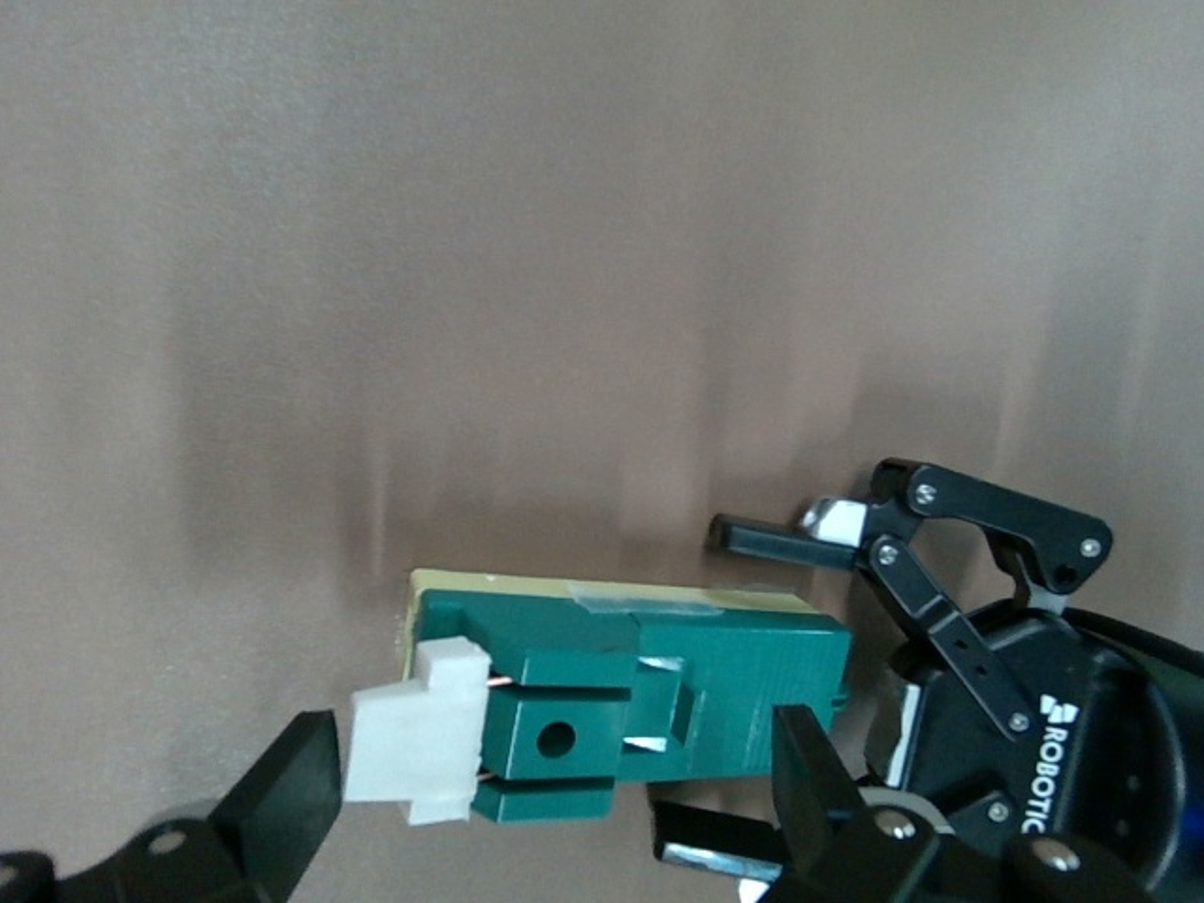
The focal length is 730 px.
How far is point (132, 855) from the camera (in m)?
0.100
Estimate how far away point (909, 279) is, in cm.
22.7
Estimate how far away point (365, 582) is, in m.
0.186
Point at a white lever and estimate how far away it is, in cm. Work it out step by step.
Location: (424, 753)
Opposite edges: (410, 822), (424, 642)
Size in the image = sqrt((424 - 410)^2 + (822 - 642)^2) = 181 px
Real size ≈ 3.8 cm
Depth = focal length * real size / size in the image = 730 * 3.8 / 181 = 15.3 cm
